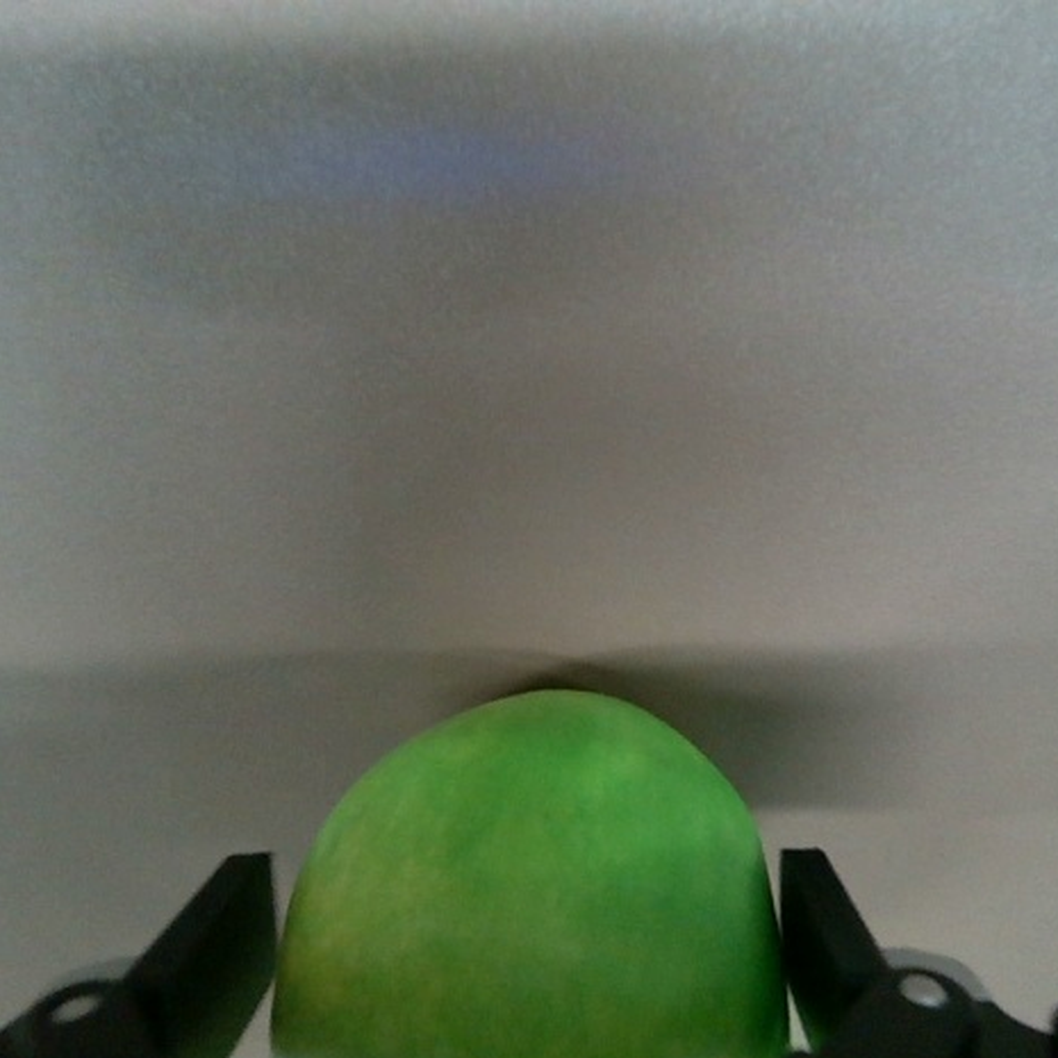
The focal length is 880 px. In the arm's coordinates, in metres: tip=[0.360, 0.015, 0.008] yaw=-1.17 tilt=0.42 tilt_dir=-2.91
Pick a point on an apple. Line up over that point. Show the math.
Apple: at (531, 904)
Going straight down, the gripper lands at: (536, 805)
Gap right in the image ≈ 0.006 m
Gap up in the image ≈ 0.038 m, after correcting for the viewing angle (in raw pixels, the point is below the landing spot)
Image right, in the arm's axes = (cos(yaw), sin(yaw)) = (cos(-1.17), sin(-1.17)) = (0.390, -0.921)
Image up, in the arm's axes = (-sin(yaw), cos(yaw)) = (0.921, 0.390)
Move = gap right · image right + gap up · image up = 0.006 · (0.390, -0.921) + 0.038 · (0.921, 0.390) = (0.037, 0.009) m
Goal = tip + move = (0.360, 0.015) + (0.037, 0.009) = (0.397, 0.024) m
Length of the move = √(0.037² + 0.009²) = 0.038 m
Lined up to begin with (within 0.02 m)? 0.038 ≥ 0.02, so no
